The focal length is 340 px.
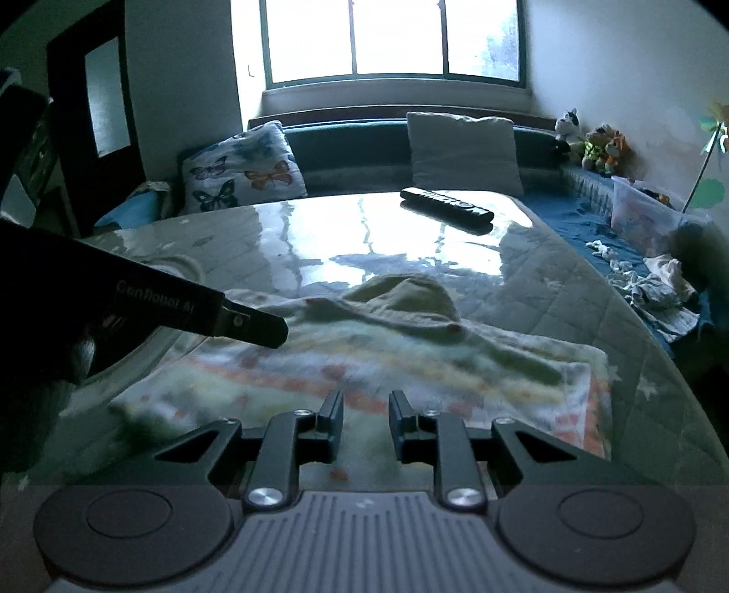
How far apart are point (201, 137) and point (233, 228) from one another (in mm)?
1761

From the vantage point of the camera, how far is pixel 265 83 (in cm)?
214.0

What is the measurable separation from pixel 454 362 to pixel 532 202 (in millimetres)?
1640

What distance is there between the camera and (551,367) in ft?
0.655

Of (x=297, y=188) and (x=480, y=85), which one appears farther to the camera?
(x=480, y=85)

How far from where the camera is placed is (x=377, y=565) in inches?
1.57

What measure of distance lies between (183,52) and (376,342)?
2.290 metres

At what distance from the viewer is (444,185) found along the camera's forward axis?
166.2cm

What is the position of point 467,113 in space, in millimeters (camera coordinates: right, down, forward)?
(742, -1446, 2043)

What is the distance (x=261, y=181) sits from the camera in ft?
5.048

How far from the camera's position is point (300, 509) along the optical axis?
0.052 metres

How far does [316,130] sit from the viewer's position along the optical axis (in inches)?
65.57

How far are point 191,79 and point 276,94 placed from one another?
30.33 inches

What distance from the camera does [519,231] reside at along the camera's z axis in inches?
17.04

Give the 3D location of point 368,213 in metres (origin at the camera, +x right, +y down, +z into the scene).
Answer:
(0.007, -0.157, 0.506)

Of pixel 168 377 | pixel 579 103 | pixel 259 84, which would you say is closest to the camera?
pixel 168 377

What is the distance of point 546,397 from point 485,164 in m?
1.740

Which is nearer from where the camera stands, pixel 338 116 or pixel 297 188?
pixel 297 188

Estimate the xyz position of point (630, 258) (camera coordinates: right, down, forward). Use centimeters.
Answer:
(101.2, -21.6, 97.9)

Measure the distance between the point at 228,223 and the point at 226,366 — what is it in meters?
0.382

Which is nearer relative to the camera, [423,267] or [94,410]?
[94,410]

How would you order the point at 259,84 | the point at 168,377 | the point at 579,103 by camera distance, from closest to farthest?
the point at 168,377, the point at 579,103, the point at 259,84

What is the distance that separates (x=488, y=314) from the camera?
28.7 centimetres
